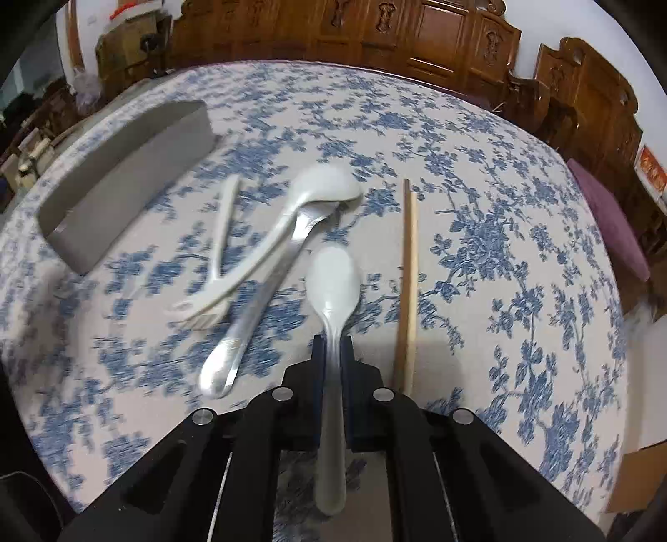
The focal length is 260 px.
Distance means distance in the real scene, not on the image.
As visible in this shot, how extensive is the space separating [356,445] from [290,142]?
267 mm

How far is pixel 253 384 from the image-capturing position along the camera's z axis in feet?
0.403

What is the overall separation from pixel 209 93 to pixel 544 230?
57.6cm

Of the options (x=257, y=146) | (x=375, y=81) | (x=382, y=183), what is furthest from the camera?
(x=375, y=81)

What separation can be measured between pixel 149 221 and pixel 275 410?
20.1 cm

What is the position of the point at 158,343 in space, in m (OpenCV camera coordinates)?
(-0.107, 0.038, 0.129)

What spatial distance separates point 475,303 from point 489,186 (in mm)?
156

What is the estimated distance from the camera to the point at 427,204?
0.656 feet

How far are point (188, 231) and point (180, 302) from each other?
62 millimetres

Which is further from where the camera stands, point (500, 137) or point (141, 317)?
point (500, 137)

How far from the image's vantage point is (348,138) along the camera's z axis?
24.8cm

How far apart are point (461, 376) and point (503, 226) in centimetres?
15.1

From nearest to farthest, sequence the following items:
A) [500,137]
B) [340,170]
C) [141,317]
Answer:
1. [141,317]
2. [340,170]
3. [500,137]

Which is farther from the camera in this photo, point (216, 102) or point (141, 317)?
point (216, 102)

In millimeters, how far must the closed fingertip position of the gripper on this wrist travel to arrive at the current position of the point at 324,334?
11

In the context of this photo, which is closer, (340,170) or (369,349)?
(369,349)

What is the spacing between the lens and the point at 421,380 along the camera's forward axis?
128mm

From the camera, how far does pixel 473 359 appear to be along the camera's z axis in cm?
13.5

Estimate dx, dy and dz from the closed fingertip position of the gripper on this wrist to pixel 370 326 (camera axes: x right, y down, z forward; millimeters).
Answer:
(21, -11, 14)

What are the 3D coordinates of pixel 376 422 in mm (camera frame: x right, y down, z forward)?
(14, 44, 70)

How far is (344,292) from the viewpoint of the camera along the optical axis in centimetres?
14.3

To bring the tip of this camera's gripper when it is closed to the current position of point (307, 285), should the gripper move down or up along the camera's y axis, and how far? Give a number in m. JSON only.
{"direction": "up", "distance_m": 0.034}

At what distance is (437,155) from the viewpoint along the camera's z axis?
0.811 feet

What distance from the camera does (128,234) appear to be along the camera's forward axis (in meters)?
0.170

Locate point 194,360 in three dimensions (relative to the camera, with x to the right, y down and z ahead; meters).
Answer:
(-0.078, 0.045, 0.126)

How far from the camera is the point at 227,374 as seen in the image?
12.3 cm

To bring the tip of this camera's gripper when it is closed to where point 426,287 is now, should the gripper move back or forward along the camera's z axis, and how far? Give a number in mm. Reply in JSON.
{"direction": "forward", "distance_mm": 29}
